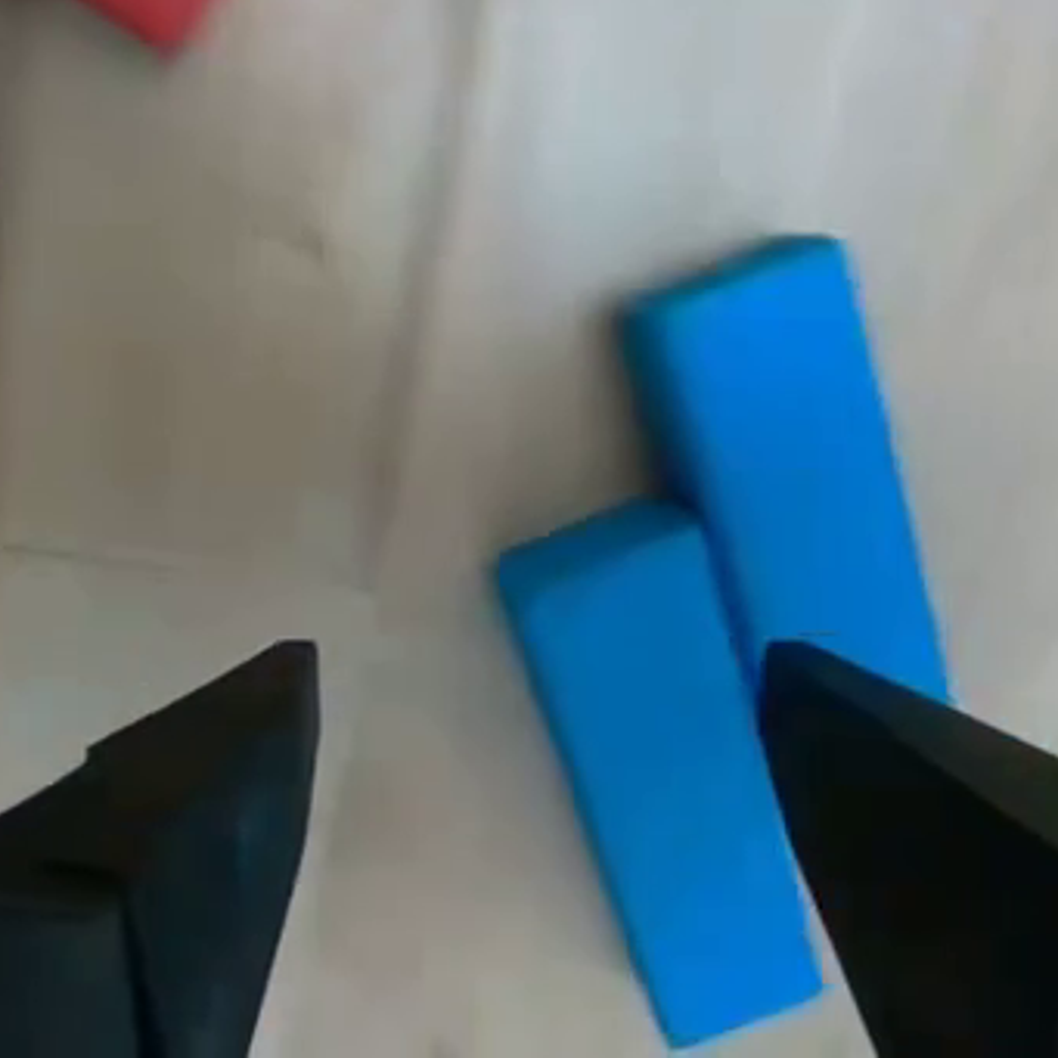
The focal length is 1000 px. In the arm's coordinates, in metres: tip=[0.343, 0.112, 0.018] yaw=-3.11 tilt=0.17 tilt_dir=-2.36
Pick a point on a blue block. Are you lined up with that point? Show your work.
Blue block: pixel (743, 342)
Spot straight below the gripper: (529, 637)
Gap right in the picture ≈ 0.021 m
Gap up in the picture ≈ 0.036 m
Picture right, in the arm's axes = (cos(yaw), sin(yaw)) = (cos(-3.11), sin(-3.11)) = (-1.000, -0.032)
Picture up, in the arm's axes = (-sin(yaw), cos(yaw)) = (0.032, -1.000)
Move = gap right × picture right + gap up × picture up = 0.021 × (-1.000, -0.032) + 0.036 × (0.032, -1.000) = (-0.020, -0.037) m
Target = tip + move = (0.343, 0.112) + (-0.020, -0.037) = (0.323, 0.075) m
Distance to move = √((-0.020)² + (-0.037)²) = 0.042 m
Lined up (within 0.02 m)? 0.042 ≥ 0.02, so no
